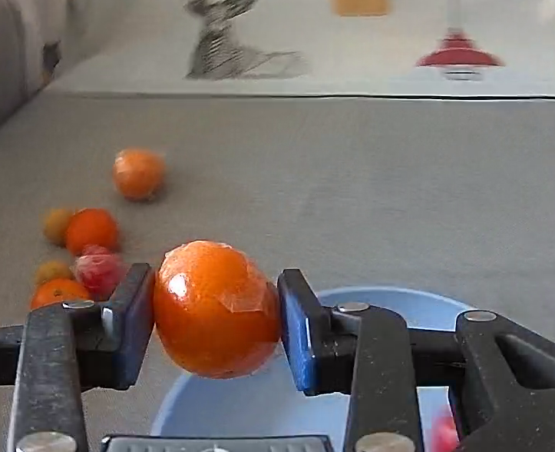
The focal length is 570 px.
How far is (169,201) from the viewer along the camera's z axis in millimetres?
426

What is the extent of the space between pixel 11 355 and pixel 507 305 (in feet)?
0.966

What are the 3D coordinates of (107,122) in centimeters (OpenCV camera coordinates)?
(-15.8, -9.5, 51.4)

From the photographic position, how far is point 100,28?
0.614m

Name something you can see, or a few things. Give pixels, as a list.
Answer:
- plate (384, 297)
- red fruit (444, 433)

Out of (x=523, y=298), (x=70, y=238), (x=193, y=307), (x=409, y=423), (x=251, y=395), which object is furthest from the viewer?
(x=70, y=238)

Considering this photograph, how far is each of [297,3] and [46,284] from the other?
393mm

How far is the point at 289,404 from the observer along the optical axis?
288 millimetres

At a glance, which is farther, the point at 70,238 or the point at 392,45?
the point at 392,45

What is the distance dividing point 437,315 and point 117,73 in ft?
1.433

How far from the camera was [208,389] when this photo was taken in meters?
0.281

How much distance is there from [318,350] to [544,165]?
0.366 metres

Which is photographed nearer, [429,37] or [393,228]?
[393,228]

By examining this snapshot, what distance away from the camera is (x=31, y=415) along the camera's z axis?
0.065m

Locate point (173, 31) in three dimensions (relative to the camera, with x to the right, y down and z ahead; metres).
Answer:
(-0.113, -0.210, 0.596)

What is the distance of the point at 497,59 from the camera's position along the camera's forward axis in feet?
1.689

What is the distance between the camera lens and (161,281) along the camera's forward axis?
0.445ft

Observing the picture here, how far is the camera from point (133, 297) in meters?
0.118
